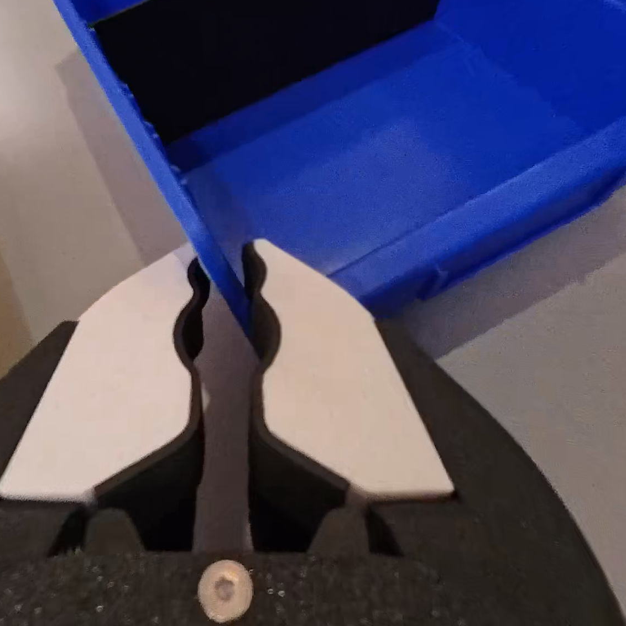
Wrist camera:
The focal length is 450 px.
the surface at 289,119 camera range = 23.6 cm
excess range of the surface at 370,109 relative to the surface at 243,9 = 5.0 cm
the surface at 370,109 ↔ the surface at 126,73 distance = 12.7 cm
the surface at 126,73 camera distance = 17.9 cm
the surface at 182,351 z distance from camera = 8.5 cm
